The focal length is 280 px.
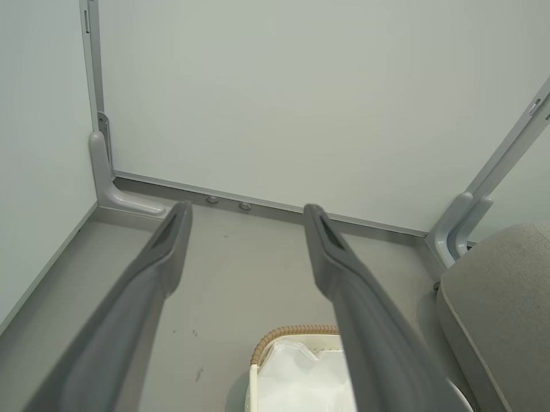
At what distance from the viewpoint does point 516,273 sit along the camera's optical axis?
0.517 metres

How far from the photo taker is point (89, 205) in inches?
22.67

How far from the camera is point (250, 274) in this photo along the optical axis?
68.7 centimetres

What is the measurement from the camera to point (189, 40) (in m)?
0.564

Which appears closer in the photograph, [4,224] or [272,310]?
[4,224]

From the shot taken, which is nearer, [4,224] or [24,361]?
[4,224]

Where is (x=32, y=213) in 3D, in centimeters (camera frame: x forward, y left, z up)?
(38.9, 38.3, -1.1)

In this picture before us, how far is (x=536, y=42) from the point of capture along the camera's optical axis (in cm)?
60.6

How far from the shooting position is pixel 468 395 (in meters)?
0.557

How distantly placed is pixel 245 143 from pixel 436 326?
2.150 feet

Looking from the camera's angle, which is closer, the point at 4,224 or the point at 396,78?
the point at 4,224

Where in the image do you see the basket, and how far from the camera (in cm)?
[285, 337], 42.7 cm

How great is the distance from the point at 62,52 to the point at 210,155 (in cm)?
37.5

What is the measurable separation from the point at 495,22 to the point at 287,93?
0.423m

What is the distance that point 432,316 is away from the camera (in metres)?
0.737

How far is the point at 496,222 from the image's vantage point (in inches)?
34.94

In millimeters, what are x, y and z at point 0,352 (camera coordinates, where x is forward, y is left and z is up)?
(390, 464, -251)

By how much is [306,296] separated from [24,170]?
24.16 inches
